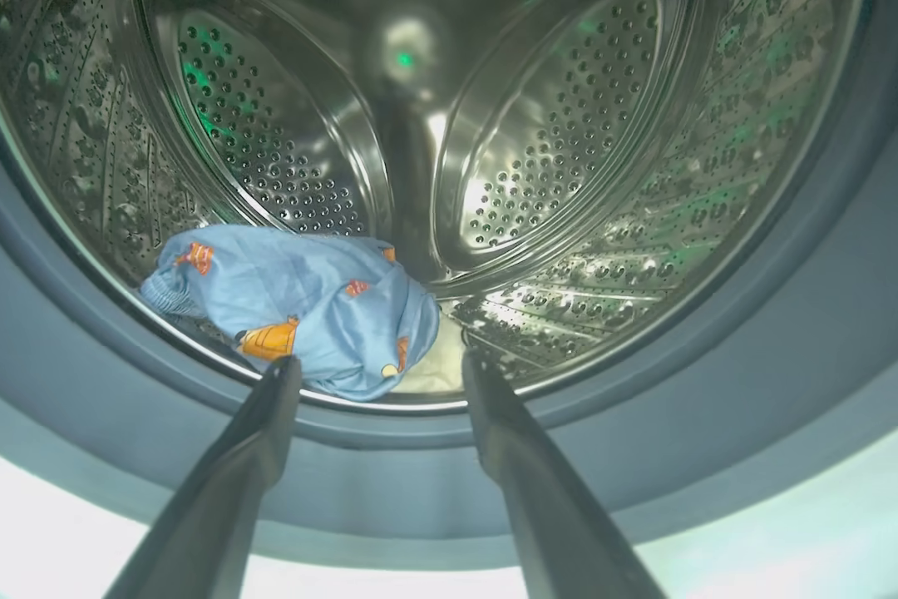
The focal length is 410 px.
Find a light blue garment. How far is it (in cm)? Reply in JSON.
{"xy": [247, 277], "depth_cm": 19.1}
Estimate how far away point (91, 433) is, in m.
0.140
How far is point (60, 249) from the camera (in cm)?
16.0
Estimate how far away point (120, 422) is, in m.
0.151
